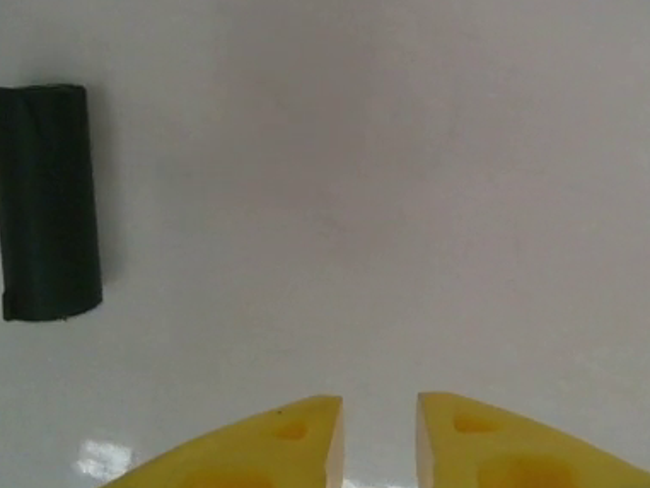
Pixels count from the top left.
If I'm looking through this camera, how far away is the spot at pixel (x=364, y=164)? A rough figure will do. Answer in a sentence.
I'd say 122mm.
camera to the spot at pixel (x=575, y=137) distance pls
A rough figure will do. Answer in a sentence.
It's roughly 122mm from the lens.
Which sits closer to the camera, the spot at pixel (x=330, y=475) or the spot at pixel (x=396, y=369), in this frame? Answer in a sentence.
The spot at pixel (x=330, y=475) is closer to the camera.
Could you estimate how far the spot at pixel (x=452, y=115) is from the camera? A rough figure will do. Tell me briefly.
Around 120mm.
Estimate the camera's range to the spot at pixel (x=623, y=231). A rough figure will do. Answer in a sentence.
It's roughly 128mm from the lens.
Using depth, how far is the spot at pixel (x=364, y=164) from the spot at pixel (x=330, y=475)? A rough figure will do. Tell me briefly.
Looks like 60mm.
